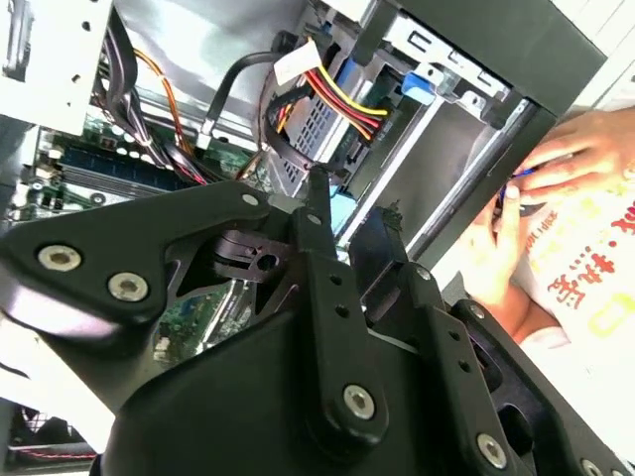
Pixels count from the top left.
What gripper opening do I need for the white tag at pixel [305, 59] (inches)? 0.5 in.
